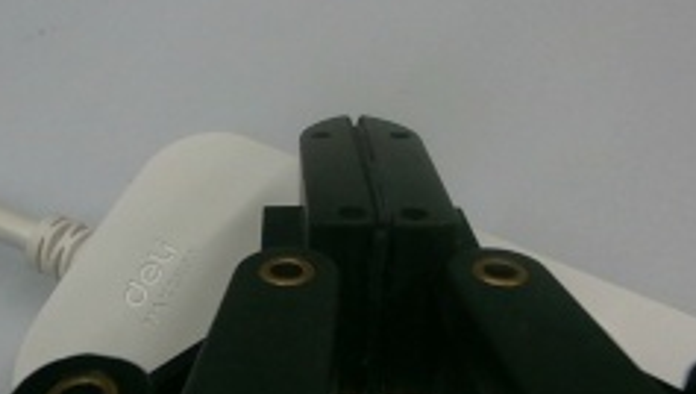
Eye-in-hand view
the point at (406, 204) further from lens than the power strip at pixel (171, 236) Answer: no
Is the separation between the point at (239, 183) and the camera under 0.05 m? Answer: no
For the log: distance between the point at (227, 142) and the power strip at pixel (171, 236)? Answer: 23 mm
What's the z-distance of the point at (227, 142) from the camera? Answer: 131 mm, roughly.
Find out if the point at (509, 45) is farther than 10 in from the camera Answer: no
